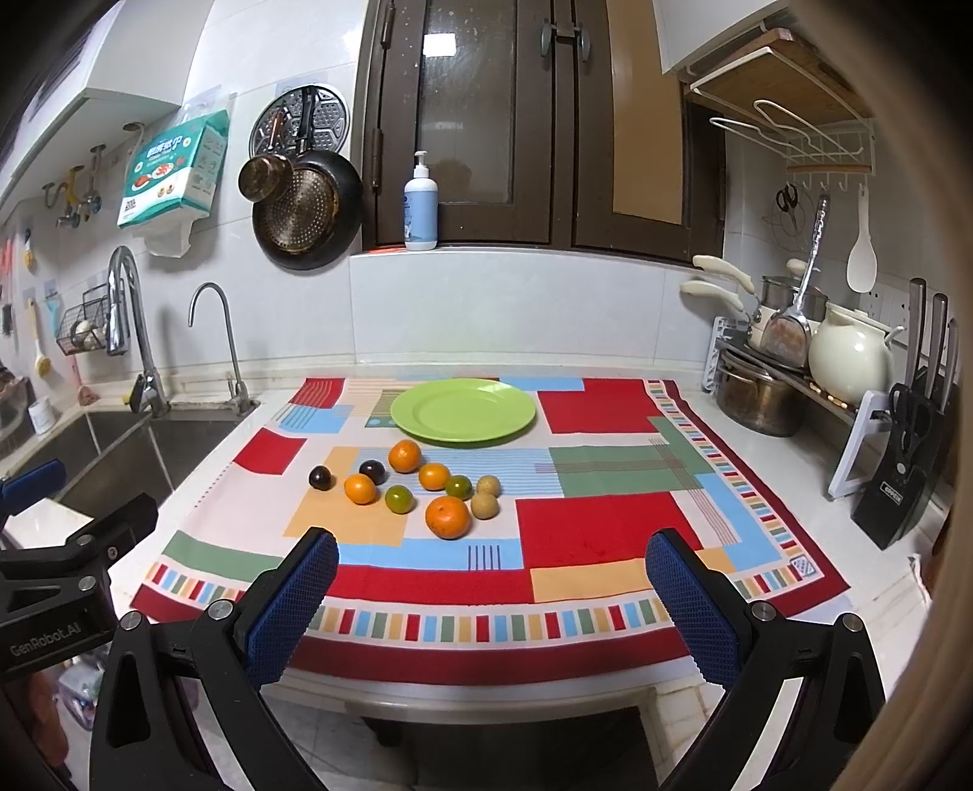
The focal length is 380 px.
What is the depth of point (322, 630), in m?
0.236
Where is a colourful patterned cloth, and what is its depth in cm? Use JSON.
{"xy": [596, 530], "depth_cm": 35.5}
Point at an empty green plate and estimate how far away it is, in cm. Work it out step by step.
Location: (463, 409)
Opposite edges: (390, 412), (536, 412)
Apparent span = 536 - 390 = 146 px
Physical span ≈ 21.7 cm
Distance = focal length × physical span / apparent span = 380 × 21.7 / 146 = 56.5 cm
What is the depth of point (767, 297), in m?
0.520
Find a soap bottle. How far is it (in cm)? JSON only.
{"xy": [421, 204], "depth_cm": 56.1}
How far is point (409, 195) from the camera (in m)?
0.552
